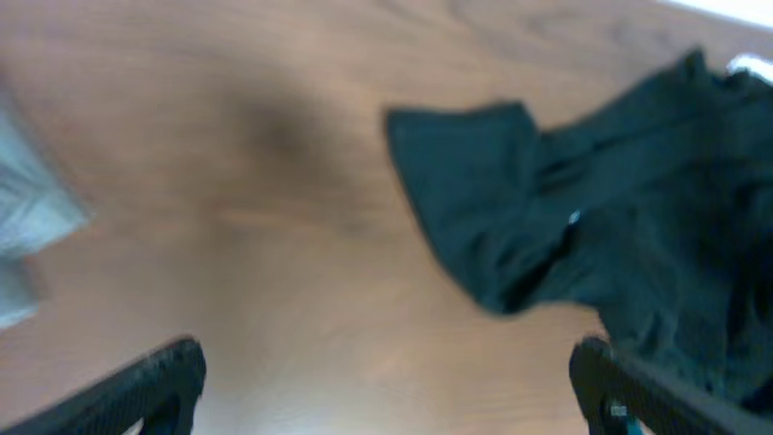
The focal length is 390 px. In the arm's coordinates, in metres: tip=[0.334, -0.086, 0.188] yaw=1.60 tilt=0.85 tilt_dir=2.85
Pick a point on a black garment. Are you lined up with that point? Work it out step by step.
Black garment: at (605, 213)
Spot straight below the gripper: (288, 354)
Error right in the picture ~ 0.305 m
Error up in the picture ~ 0.141 m
Picture right, in the arm's axes = (cos(yaw), sin(yaw)) = (cos(1.60), sin(1.60)) = (-0.029, 1.000)
Picture up, in the arm's axes = (-sin(yaw), cos(yaw)) = (-1.000, -0.029)
Move = error right * picture right + error up * picture up = 0.305 * (-0.029, 1.000) + 0.141 * (-1.000, -0.029) = (-0.150, 0.301) m
New position = tip + move = (0.334, -0.086) + (-0.150, 0.301) = (0.184, 0.215) m
Length of the move = sqrt((-0.150)**2 + 0.301**2) = 0.336 m
Lined up (within 0.02 m)? 0.336 >= 0.02, so no
